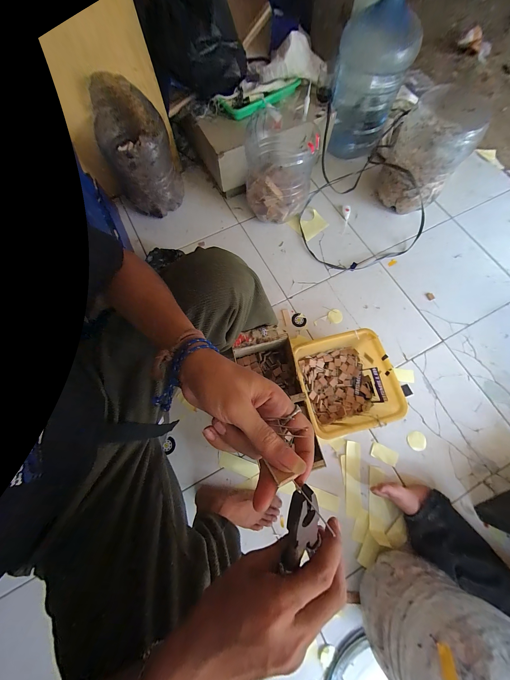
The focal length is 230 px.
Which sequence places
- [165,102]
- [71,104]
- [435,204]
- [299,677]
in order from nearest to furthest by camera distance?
1. [299,677]
2. [71,104]
3. [165,102]
4. [435,204]

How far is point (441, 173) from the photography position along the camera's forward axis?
2.535 ft

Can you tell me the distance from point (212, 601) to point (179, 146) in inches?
52.20

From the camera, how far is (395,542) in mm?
631

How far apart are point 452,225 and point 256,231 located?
0.787 m

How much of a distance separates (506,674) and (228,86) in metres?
1.431

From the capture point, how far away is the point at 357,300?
856 mm

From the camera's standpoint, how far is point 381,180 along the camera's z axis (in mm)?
882

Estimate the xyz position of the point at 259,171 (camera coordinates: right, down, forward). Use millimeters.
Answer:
(17, -575, 793)

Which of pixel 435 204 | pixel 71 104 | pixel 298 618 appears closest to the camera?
pixel 298 618

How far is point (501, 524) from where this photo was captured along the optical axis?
0.564m

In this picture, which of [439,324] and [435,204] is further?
[435,204]

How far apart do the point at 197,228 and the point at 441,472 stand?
4.057 feet

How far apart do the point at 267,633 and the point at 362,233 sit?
108.9cm

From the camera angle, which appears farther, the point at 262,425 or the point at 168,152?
the point at 168,152

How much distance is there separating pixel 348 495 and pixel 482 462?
417 millimetres

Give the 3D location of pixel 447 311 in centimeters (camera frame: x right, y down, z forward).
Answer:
(68.1, -10.2, 82.0)

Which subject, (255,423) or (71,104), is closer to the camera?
(255,423)

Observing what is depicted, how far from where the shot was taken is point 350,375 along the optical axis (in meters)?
0.742

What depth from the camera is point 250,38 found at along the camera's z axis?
0.652m

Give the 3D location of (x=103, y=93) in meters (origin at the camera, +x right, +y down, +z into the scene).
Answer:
(-0.463, -0.754, 0.710)

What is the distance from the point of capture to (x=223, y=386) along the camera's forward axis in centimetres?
20.0

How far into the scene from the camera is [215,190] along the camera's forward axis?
974 mm
